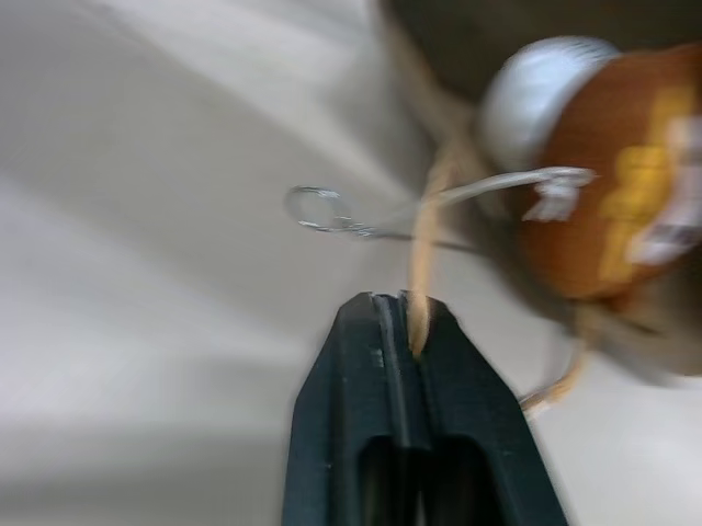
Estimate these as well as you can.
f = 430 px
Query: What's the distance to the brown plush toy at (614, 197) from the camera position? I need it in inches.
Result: 4.5 in
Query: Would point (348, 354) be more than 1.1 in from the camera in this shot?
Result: yes
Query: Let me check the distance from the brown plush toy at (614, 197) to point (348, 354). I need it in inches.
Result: 3.6 in
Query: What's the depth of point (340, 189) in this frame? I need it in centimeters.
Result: 14.6 cm
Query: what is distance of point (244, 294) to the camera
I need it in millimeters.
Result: 112 mm
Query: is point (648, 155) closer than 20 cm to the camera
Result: yes
